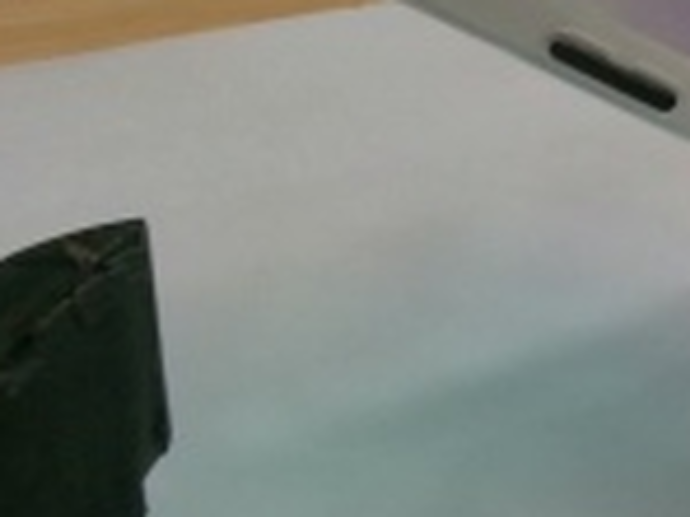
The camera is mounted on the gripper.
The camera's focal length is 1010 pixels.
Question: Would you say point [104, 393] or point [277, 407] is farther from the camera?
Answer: point [277, 407]

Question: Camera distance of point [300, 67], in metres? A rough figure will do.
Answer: 0.41 metres

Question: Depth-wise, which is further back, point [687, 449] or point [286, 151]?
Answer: point [286, 151]

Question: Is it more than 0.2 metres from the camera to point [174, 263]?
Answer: yes

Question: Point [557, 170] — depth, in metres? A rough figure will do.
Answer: 0.37 metres

